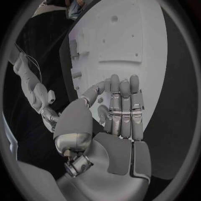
[request] Relative to the camera, is the board located at (125, 42) nearer than point (64, 63)? (Y/N)
[reply] Y
[request] Depth ordering question: point (84, 68) in front of point (103, 57) relative to the camera? (Y/N)
[reply] N
[request] Point (122, 71) further away than point (85, 44)? (Y/N)
[reply] N
[request] Tell me how far into the scene point (109, 61) sits, measured from the camera.
[reply] 13.4 cm
[request] Find the distance between point (68, 85) and the camera.
[reply] 45.8 cm
